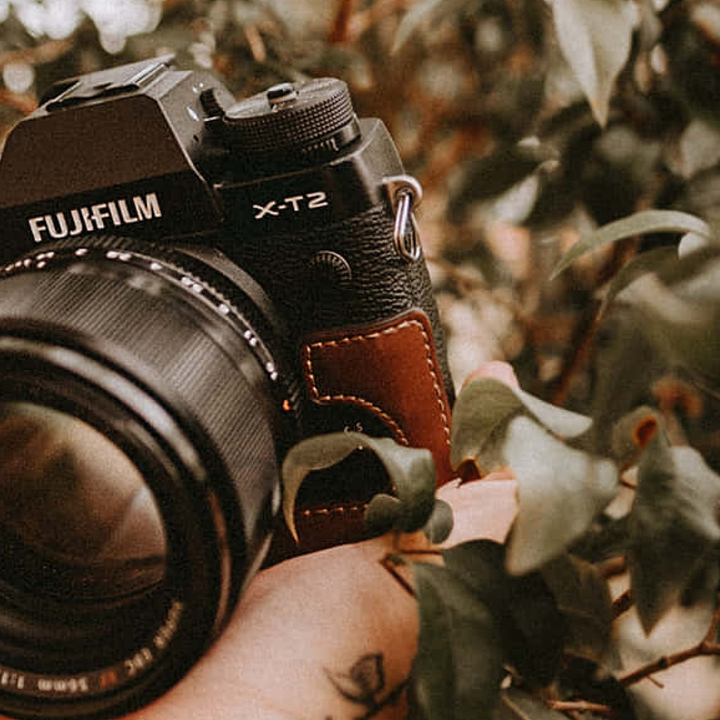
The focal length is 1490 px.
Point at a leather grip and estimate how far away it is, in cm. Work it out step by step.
Location: (369, 393)
Edge pixels: (313, 548), (409, 310)
Size in the image = sqrt((409 - 313)^2 + (548 - 310)^2) = 257 px
True size: about 4.9 cm
Depth = focal length * true size / size in the image = 1490 * 4.9 / 257 = 28.4 cm
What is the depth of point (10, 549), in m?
0.278
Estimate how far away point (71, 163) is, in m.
0.288
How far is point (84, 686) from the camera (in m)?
0.248
